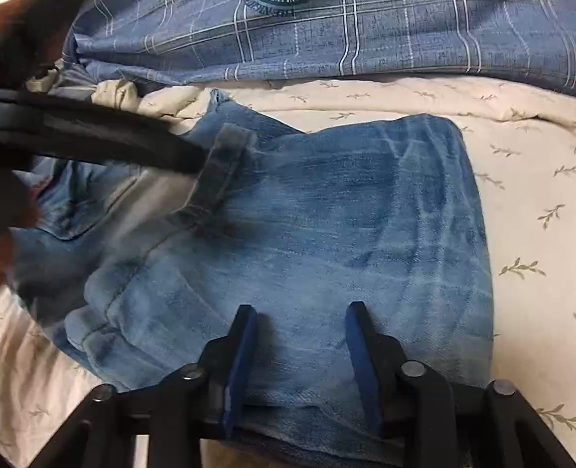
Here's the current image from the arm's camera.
Prompt: Compare the jeans at (318, 229) with pixel (455, 254): which one is closer to the camera? Answer in a sentence.
Response: Of the jeans at (318, 229) and pixel (455, 254), the shallower in depth is pixel (455, 254).

Prompt: Which has the lower depth value, pixel (384, 141) or pixel (452, 223)? Answer in a sentence.
Response: Of pixel (384, 141) and pixel (452, 223), nearest the camera position is pixel (452, 223).

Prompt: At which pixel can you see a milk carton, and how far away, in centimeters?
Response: I don't see any milk carton in this image.

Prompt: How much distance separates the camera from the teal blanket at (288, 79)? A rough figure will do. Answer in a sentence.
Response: I can't find the teal blanket in this picture.

Prompt: Roughly how far is pixel (282, 369) from pixel (562, 245) in the actual scene? A rough figure will do. Answer in a sentence.
Response: The segment joining pixel (282, 369) and pixel (562, 245) has a length of 16 cm.

